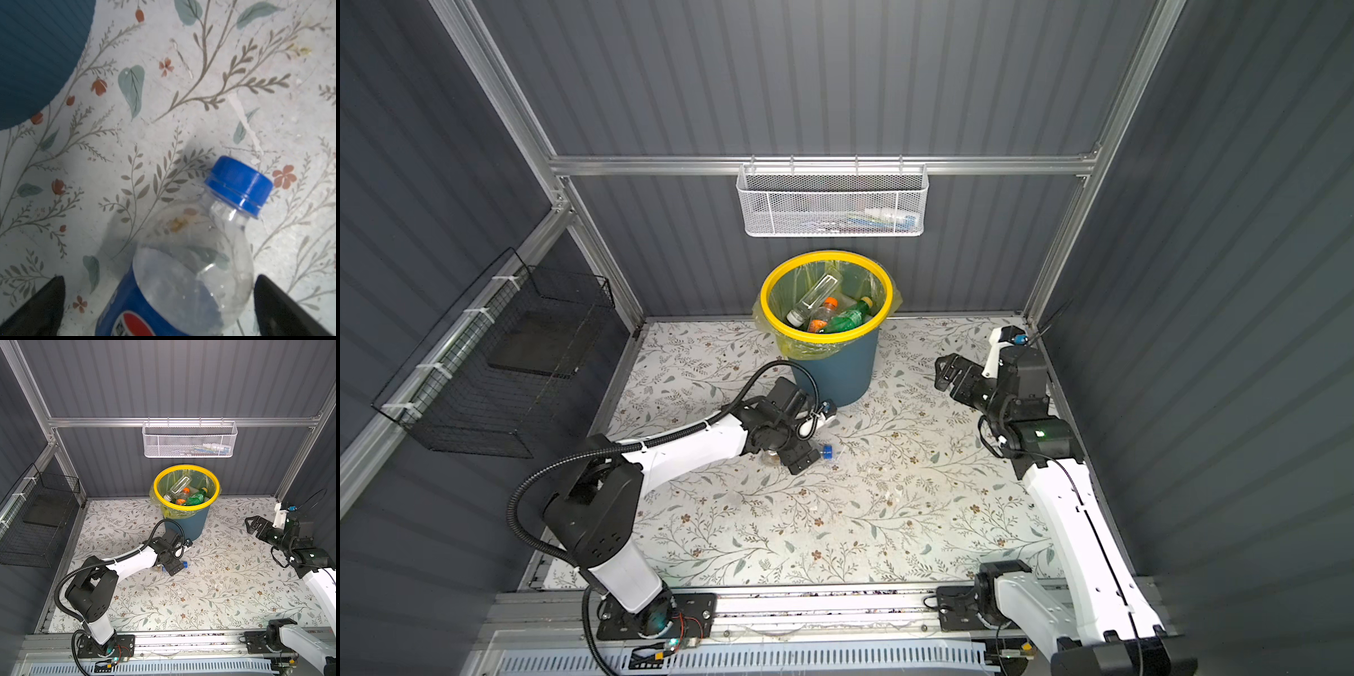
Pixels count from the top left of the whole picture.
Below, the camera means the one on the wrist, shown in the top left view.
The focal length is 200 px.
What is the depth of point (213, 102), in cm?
13.1
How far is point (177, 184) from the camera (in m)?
0.139
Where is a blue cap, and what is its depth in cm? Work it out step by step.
Pixel: (238, 183)
Opposite edges: (228, 204), (249, 166)
Apparent size = √((249 − 228)² + (204 − 166)²) = 43 px
Physical size ≈ 1.9 cm
Distance = focal length × physical size ÷ apparent size = 200 × 1.9 ÷ 43 = 8.8 cm
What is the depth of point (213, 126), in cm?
13.2
